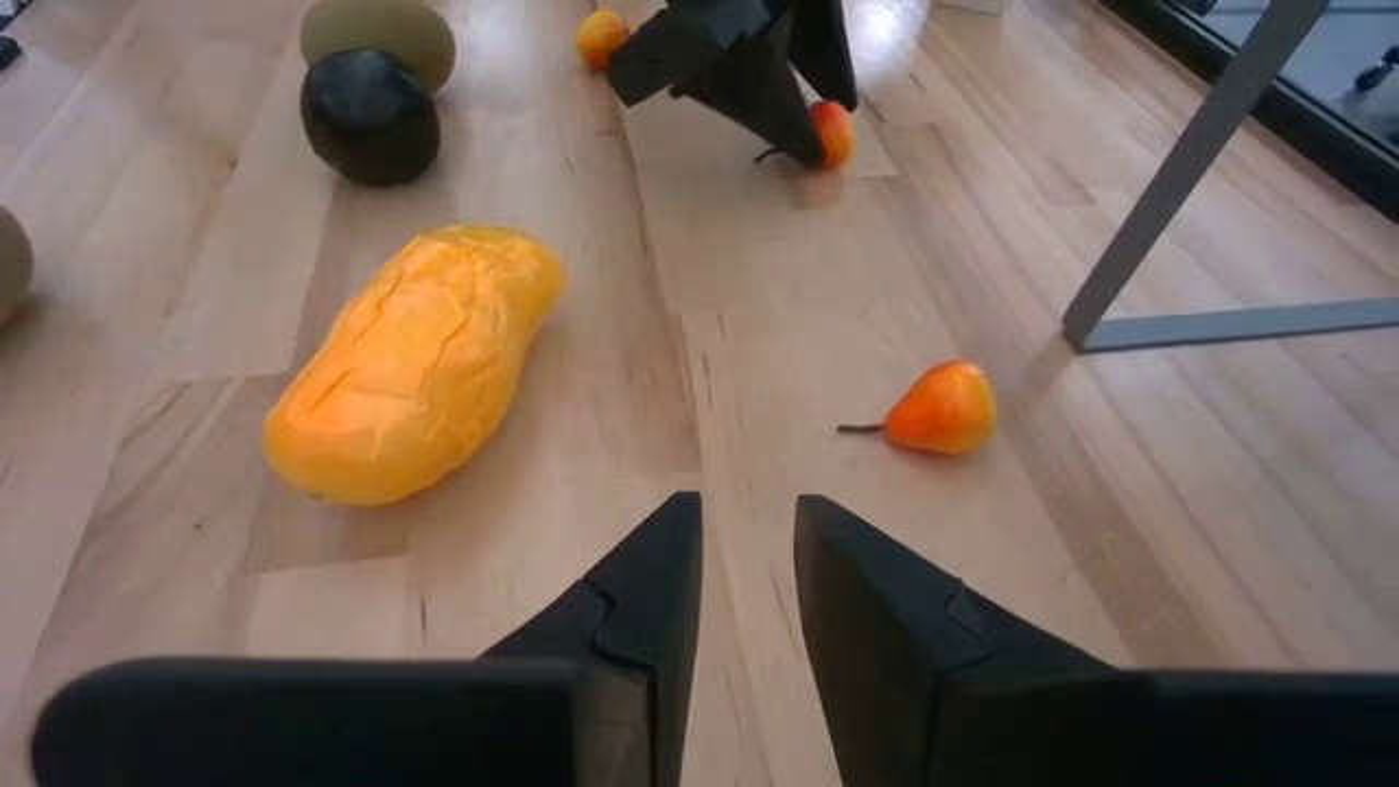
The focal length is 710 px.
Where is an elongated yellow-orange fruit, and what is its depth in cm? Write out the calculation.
Pixel: (416, 357)
Opposite edges: (340, 310), (501, 424)
Size in the image = sqrt((501 - 340)^2 + (424 - 310)^2) = 197 px
Physical size: about 5.5 cm
Depth = focal length * physical size / size in the image = 710 * 5.5 / 197 = 19.8 cm
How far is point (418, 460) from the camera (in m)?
0.191
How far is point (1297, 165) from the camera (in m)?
0.399
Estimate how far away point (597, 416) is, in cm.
24.7
